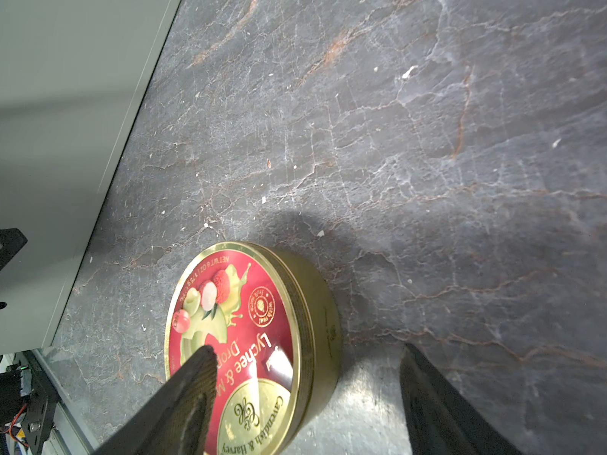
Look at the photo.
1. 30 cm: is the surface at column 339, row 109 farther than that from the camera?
no
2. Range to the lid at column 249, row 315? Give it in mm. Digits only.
123
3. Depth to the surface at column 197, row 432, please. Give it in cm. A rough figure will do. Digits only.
8
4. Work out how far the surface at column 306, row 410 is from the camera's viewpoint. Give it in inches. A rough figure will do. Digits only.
4
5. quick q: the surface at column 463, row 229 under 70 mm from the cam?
no
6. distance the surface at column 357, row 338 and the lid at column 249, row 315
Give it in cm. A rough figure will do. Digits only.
6
